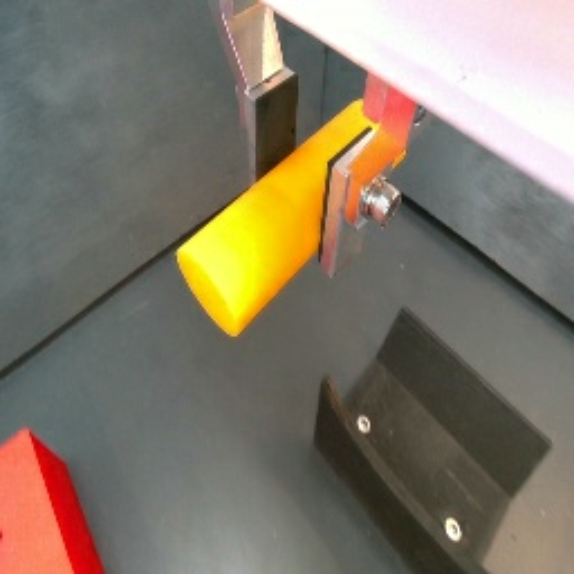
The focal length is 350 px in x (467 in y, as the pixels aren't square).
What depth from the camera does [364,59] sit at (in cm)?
7.8

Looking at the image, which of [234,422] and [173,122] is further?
[173,122]

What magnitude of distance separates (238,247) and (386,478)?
0.144 m

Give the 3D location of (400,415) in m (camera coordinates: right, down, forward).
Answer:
(0.094, 0.074, 0.273)

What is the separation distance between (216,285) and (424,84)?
0.258 ft

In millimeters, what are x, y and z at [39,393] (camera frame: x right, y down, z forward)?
(-204, 66, 295)

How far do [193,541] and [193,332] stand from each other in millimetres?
131

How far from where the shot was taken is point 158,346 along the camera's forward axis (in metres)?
0.315

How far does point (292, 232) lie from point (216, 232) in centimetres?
2.9

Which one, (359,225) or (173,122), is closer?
(359,225)

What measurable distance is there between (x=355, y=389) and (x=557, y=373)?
0.576 ft

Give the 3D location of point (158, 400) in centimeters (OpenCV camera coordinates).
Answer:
(-10.1, 6.9, 29.1)

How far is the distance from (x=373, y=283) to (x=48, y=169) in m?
0.310

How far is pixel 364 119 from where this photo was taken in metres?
0.164

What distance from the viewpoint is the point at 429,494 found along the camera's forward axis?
245mm

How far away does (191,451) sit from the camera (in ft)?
0.886

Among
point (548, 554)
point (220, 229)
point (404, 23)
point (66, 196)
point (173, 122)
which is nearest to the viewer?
point (404, 23)

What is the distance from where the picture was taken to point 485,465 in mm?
252

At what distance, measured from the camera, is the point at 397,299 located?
336 mm

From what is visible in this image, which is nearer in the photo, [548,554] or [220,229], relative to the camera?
[220,229]

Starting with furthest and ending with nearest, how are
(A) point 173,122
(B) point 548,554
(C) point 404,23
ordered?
(A) point 173,122, (B) point 548,554, (C) point 404,23

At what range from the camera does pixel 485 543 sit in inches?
9.07

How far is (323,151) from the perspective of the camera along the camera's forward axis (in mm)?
150
